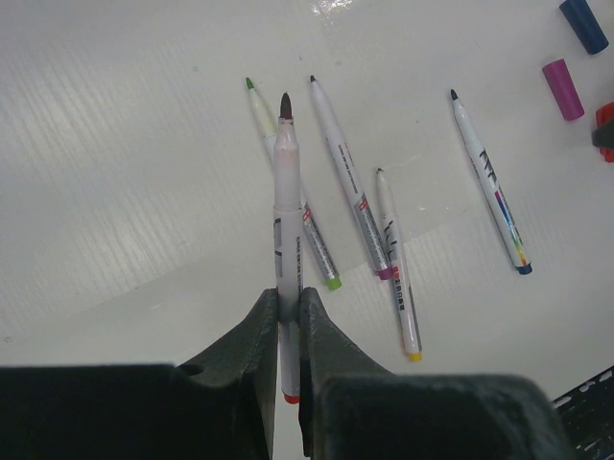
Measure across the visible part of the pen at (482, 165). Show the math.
Real size ~ 13.3 cm
Edges: (451, 90), (526, 273)
Size in the image = sqrt((526 - 451)**2 + (273 - 90)**2) = 198 px
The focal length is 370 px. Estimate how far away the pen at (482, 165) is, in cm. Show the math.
Distance = focal length * real size / size in the image = 370 * 13.3 / 198 = 24.9 cm
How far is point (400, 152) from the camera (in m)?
0.237
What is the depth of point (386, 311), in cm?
24.7
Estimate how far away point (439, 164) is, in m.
0.242
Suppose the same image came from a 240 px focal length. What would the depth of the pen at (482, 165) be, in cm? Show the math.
Distance = focal length * real size / size in the image = 240 * 13.3 / 198 = 16.1 cm
